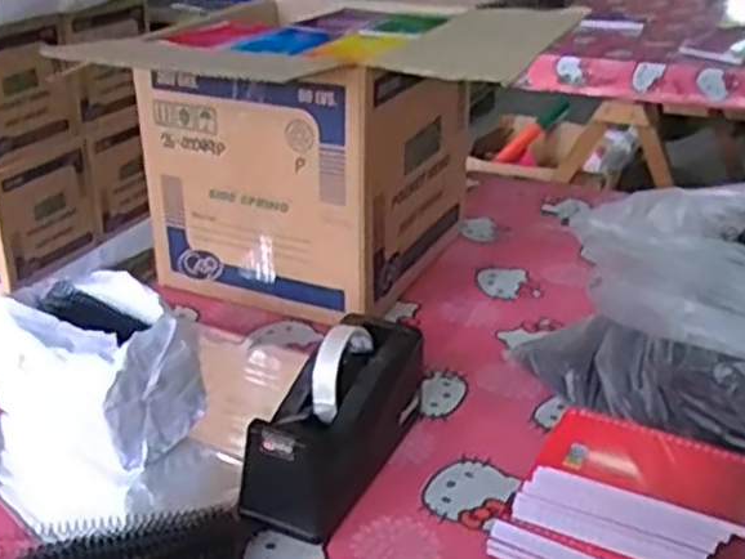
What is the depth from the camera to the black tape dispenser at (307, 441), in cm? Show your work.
Edges: (407, 323), (256, 522)
True span parallel to the image plane ~ 20.4 cm
Apparent span = sqrt((407 - 256)**2 + (522 - 323)**2) = 250 px
Focal length ~ 890 px
Distance = focal length * true span / apparent span = 890 * 20.4 / 250 = 72.6 cm
